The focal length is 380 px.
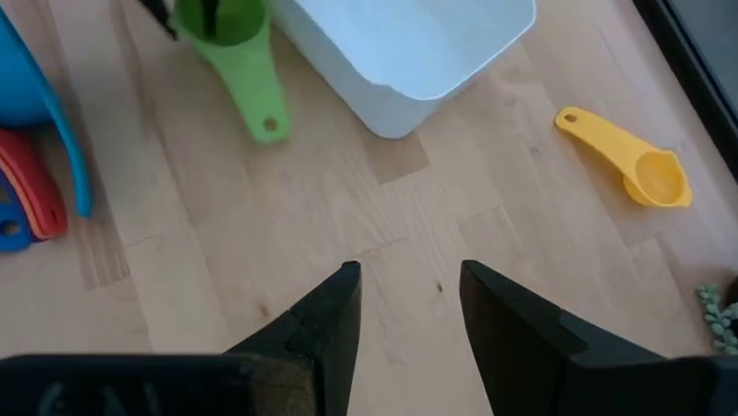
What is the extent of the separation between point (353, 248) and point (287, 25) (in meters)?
0.18

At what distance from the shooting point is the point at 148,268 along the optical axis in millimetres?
257

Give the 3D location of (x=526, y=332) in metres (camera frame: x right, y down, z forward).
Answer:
(0.028, 0.022, 0.068)

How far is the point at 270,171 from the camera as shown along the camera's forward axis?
288mm

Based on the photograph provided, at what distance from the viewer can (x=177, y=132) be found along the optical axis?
0.28 metres

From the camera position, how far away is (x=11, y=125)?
0.24 meters

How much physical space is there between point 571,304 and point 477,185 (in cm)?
12.3

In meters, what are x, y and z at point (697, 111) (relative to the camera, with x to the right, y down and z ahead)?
(0.337, -0.099, 0.383)

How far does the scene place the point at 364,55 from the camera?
0.32 m

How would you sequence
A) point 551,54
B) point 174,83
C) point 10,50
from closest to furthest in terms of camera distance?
point 10,50, point 174,83, point 551,54

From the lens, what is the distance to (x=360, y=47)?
32.5 cm

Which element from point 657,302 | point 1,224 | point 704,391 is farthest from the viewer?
point 657,302

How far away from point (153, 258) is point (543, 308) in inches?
10.20

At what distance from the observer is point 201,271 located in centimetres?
26.2

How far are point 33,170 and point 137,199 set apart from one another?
0.06 meters

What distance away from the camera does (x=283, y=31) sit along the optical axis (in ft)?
1.01

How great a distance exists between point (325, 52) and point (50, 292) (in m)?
0.24

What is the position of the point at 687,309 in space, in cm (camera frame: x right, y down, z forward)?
(27.9, 8.8, 32.5)

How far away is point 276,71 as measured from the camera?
30.9cm

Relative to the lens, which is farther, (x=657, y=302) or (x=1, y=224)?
(x=657, y=302)

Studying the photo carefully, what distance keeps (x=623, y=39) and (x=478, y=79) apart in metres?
0.18

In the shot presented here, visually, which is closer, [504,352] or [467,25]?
[504,352]

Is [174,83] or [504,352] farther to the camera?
[174,83]
